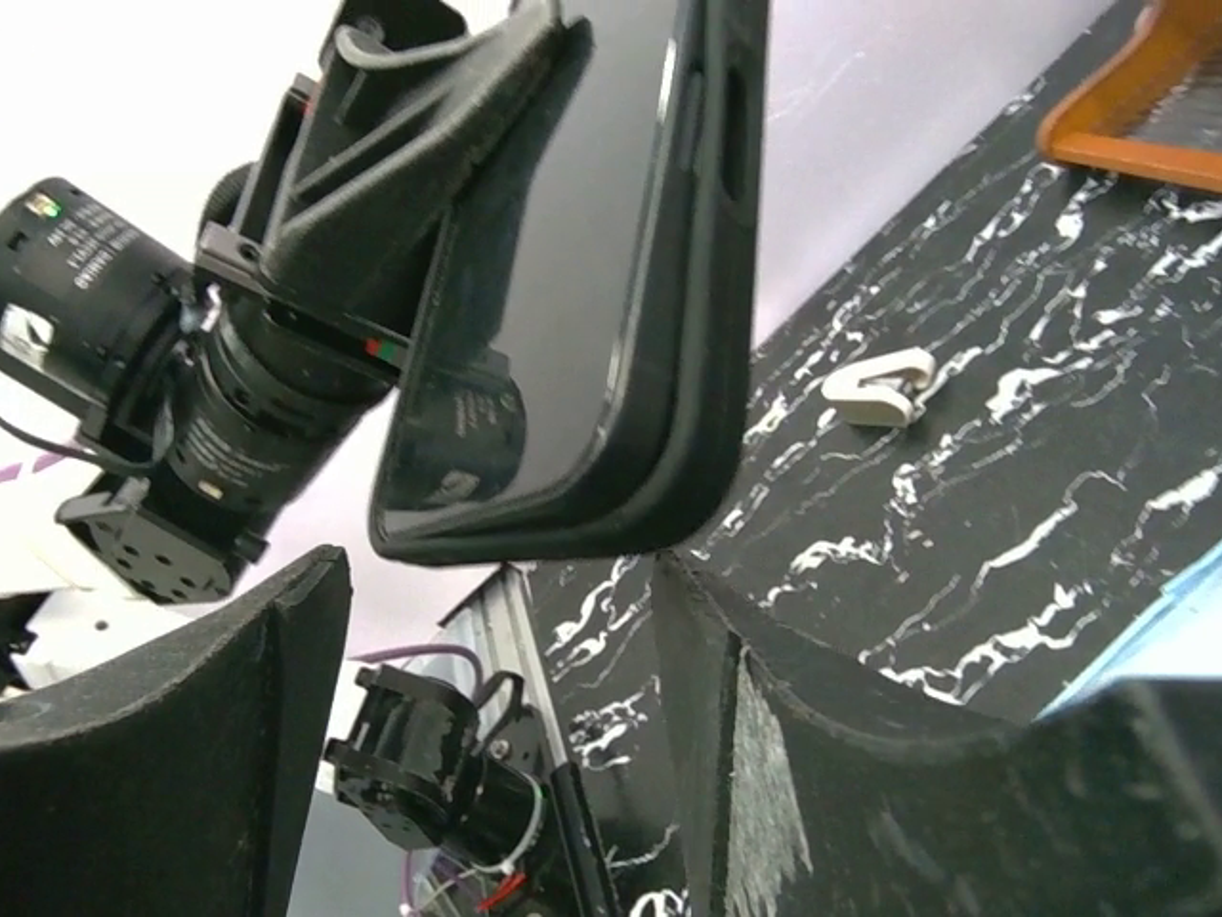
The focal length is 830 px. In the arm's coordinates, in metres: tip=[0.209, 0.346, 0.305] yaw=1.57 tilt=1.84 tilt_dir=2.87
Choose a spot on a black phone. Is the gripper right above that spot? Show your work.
Black phone: pixel (564, 440)
Going straight down, the gripper lands at: (496, 564)
Error right in the picture ≈ 0.036 m
Error up in the picture ≈ -0.034 m (measured in the arm's xy plane; from this camera angle, the point appears above the landing spot)
Picture right, in the arm's axes = (cos(yaw), sin(yaw)) = (cos(1.57), sin(1.57)) = (0.001, 1.000)
Picture up, in the arm's axes = (-sin(yaw), cos(yaw)) = (-1.000, 0.001)
Move = error right · picture right + error up · picture up = 0.036 · (0.001, 1.000) + (-0.034) · (-1.000, 0.001) = (0.034, 0.036) m
Goal = tip + move = (0.209, 0.346) + (0.034, 0.036) = (0.243, 0.382) m
Length of the move = √(0.034² + 0.036²) = 0.050 m
Lined up (within 0.02 m)? 0.050 ≥ 0.02, so no
